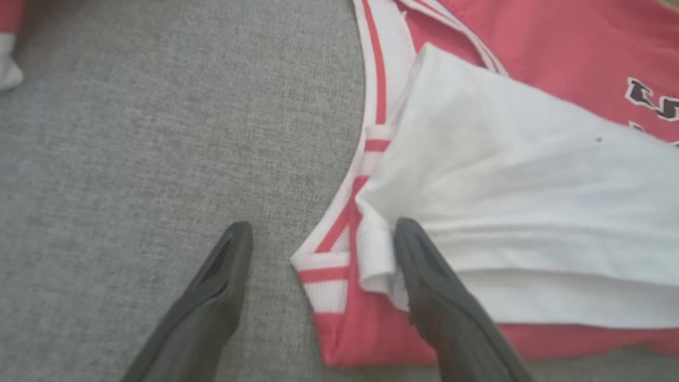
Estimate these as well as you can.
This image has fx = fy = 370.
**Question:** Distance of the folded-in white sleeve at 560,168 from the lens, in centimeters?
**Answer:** 11.2

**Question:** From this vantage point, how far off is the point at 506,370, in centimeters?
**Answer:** 6.3

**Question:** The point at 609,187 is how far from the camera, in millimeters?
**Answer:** 113

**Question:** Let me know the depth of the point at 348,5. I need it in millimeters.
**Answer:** 156

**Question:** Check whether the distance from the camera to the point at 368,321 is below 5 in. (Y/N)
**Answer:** Y

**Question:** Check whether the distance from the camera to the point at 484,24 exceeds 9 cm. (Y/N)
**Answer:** Y

